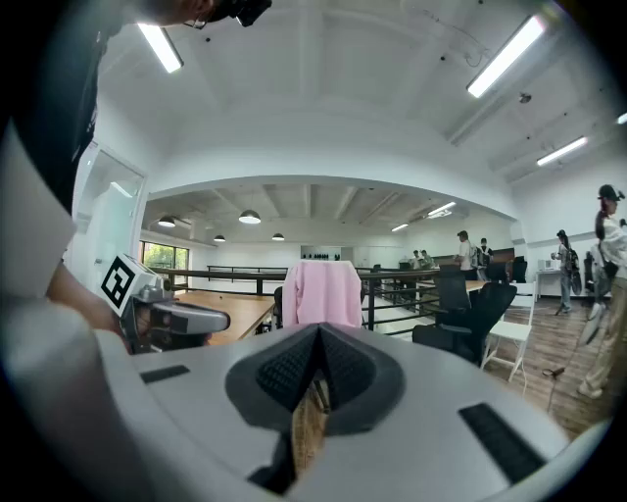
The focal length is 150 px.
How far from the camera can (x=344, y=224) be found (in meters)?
6.285

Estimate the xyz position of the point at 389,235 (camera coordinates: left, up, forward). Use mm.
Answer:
(-3187, 634, 6302)

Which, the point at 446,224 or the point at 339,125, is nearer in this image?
the point at 339,125

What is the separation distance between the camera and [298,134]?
180.0 cm

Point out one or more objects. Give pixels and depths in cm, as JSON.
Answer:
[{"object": "pink sweatshirt", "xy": [322, 293], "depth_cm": 68.7}]

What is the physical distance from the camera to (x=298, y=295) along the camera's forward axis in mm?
694

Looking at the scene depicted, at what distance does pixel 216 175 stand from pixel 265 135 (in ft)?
2.960

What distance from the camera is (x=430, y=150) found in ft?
6.370

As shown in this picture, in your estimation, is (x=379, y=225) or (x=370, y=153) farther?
(x=379, y=225)

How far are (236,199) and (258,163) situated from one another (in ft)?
13.778

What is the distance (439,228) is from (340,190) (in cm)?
419.6

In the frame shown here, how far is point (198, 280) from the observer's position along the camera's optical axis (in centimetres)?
584.4

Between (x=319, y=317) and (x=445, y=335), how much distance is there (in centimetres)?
129.0

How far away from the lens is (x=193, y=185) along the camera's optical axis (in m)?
1.630

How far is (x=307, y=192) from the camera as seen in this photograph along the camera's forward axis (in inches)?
198.56

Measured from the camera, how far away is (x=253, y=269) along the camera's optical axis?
227.90 inches

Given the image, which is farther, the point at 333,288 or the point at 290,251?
the point at 290,251

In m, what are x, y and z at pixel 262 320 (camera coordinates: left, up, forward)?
(0.368, -0.453, 0.859)
